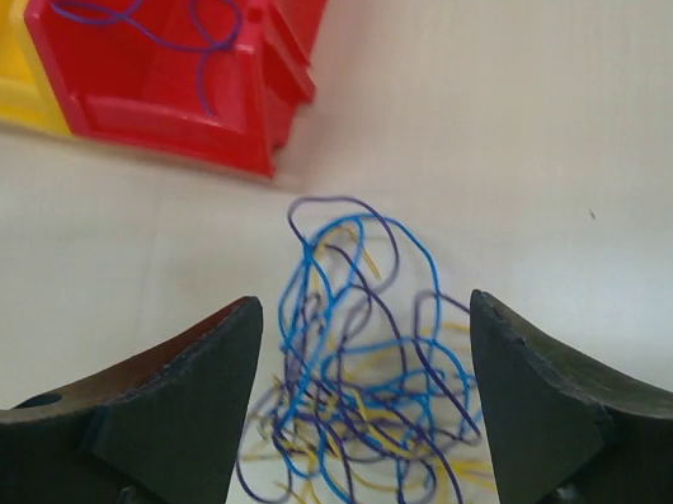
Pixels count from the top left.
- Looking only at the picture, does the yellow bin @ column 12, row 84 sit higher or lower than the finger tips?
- Higher
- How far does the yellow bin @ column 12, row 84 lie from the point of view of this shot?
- 26.7 cm
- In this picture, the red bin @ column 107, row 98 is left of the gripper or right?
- Left
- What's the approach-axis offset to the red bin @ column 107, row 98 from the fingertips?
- 13.8 cm
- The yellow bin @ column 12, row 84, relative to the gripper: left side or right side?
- Left
